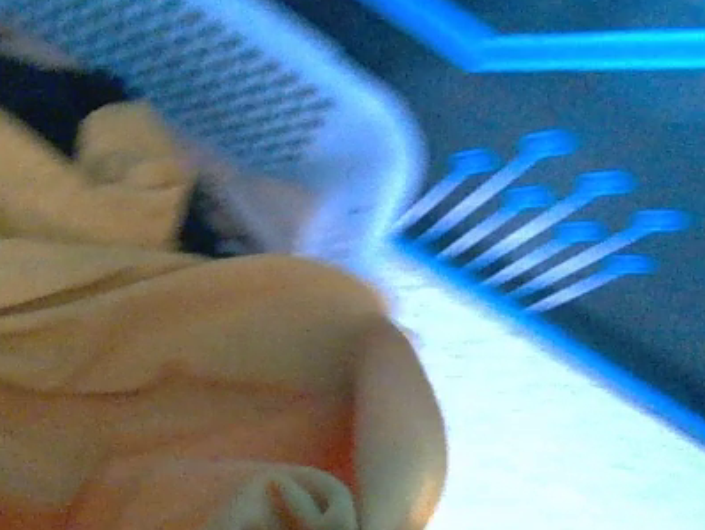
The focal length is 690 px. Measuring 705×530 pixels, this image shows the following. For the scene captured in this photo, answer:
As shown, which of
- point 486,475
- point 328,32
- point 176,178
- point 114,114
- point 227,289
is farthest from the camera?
point 486,475

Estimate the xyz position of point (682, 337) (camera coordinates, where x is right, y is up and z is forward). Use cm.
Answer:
(21.0, -4.6, 43.4)

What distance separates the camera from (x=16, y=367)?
0.762 feet

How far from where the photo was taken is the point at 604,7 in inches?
10.80

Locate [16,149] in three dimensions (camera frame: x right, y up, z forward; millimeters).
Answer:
(-132, 45, 273)

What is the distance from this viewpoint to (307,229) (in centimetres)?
33.8

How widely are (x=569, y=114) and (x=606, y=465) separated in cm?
24.8

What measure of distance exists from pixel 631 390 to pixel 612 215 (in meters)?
0.168

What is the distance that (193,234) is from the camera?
304 millimetres

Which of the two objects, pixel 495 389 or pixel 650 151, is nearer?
pixel 650 151

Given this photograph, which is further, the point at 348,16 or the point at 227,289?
the point at 348,16

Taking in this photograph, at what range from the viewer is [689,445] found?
482 mm

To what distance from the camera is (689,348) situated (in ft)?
1.454

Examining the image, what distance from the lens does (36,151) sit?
27.5cm

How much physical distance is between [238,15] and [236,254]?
0.360 ft

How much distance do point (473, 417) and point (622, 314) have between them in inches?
4.59

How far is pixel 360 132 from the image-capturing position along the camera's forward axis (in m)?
0.339

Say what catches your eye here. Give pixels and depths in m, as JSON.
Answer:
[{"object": "white basket", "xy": [243, 77], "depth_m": 0.342}]
